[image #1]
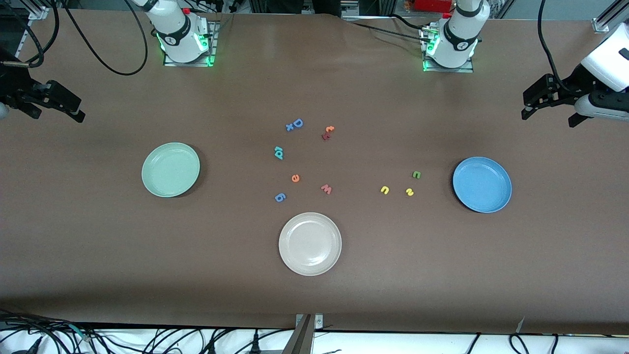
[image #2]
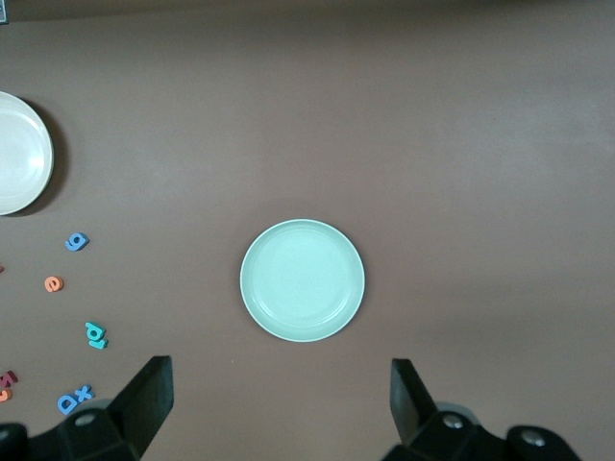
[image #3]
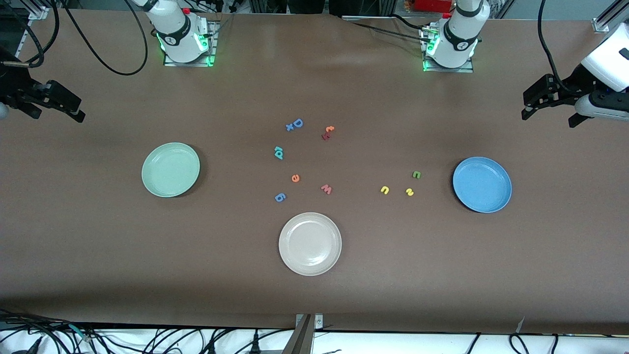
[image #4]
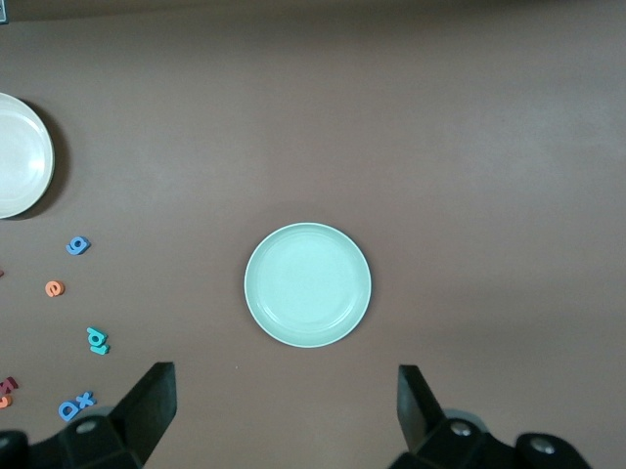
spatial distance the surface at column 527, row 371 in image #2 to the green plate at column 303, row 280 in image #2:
40.4 cm.
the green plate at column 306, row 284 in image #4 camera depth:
61.2 cm.
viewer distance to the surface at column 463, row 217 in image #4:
60.3 cm.
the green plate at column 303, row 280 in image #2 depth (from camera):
61.3 cm.
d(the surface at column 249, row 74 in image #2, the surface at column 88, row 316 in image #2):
49.0 cm.
